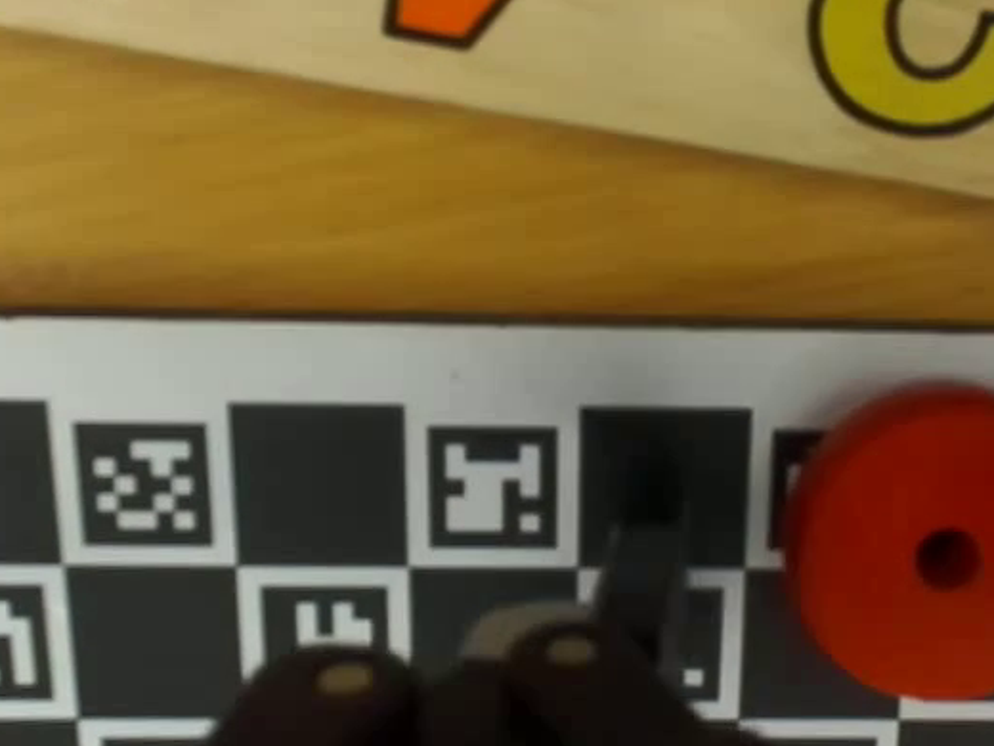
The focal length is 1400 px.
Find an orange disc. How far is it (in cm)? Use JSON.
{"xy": [949, 509], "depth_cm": 15.6}
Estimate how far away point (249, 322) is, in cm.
15.9
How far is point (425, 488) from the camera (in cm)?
16.4
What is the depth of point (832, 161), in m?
0.150
